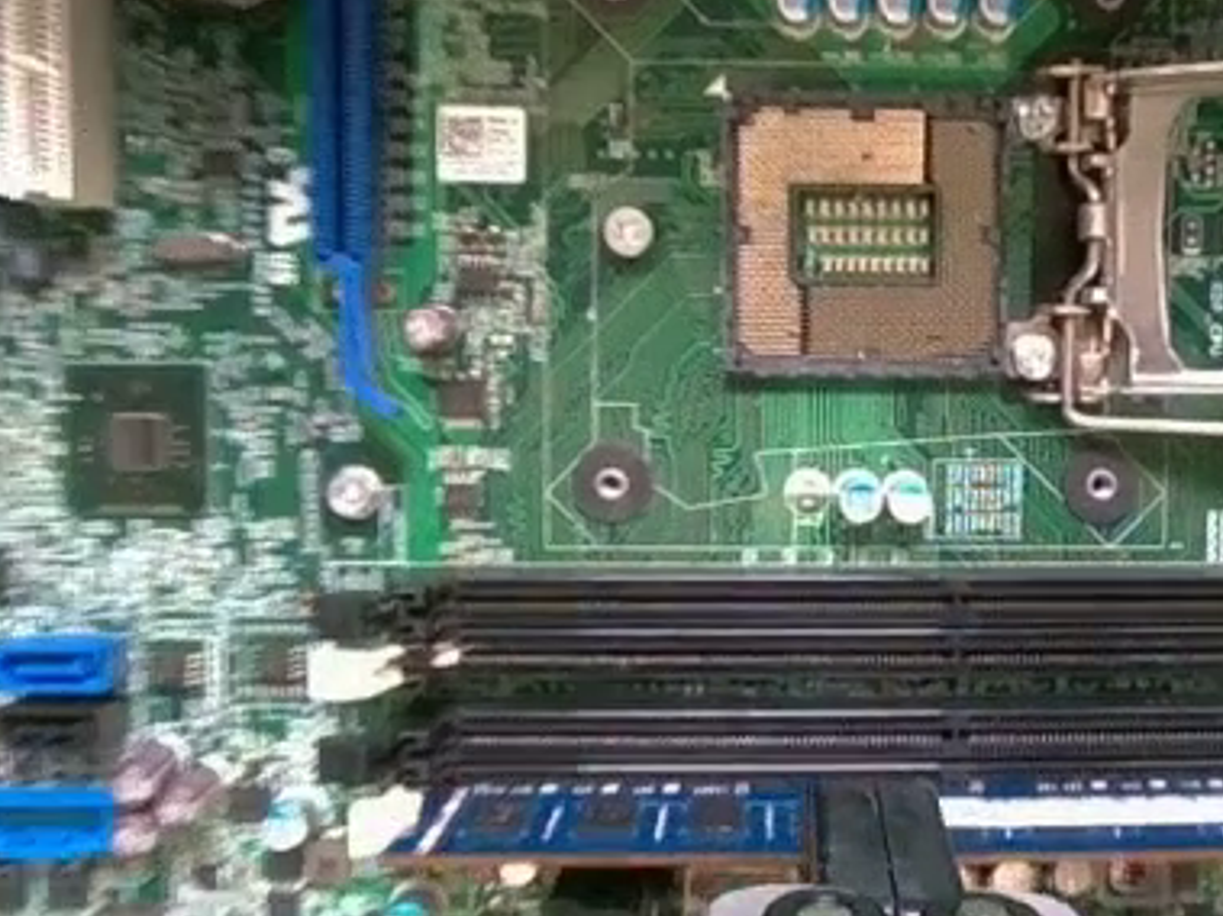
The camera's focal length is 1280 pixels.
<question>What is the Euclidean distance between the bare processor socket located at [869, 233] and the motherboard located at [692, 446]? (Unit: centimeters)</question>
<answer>4.2 cm.</answer>
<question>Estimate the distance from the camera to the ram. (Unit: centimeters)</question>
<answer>17.9 cm.</answer>
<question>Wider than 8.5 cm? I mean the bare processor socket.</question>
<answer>Nope.</answer>
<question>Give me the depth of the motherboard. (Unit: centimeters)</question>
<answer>19.5 cm.</answer>
